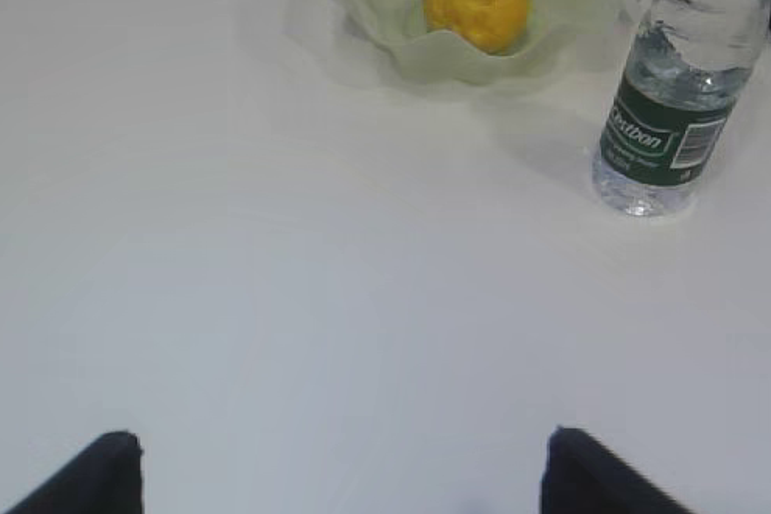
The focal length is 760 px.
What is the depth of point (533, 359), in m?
0.38
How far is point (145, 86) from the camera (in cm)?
52.1
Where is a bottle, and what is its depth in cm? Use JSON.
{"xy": [703, 31], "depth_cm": 35.6}
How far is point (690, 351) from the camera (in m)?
0.38
